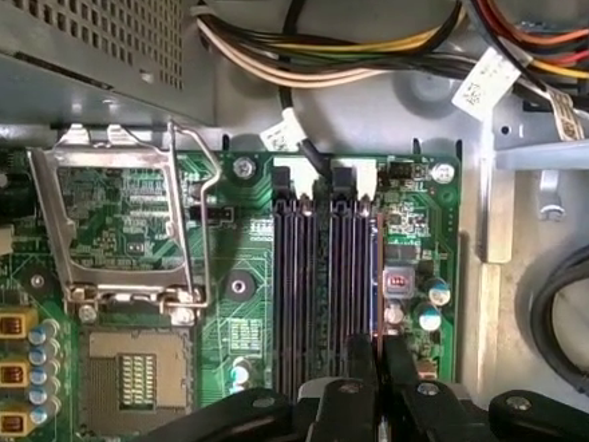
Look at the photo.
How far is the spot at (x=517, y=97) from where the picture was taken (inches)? About 7.4 in
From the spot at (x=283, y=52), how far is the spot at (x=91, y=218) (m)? About 0.093 m
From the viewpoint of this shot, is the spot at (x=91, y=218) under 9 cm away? No
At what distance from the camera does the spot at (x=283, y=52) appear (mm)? About 184 mm
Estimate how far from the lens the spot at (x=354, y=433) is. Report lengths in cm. About 9.7 cm
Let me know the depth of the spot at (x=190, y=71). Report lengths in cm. About 17.3 cm
